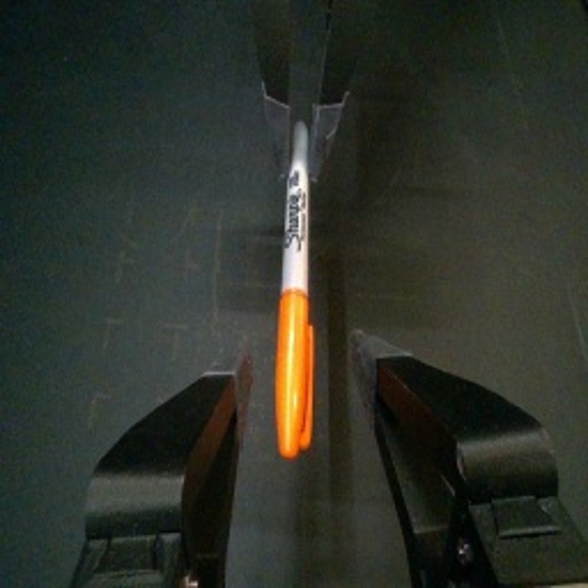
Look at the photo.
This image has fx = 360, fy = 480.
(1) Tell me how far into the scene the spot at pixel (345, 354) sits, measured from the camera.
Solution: ~25.7cm
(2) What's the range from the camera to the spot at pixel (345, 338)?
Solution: ~26.1cm
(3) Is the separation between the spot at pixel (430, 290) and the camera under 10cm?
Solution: no
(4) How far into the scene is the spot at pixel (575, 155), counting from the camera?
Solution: ~32.7cm
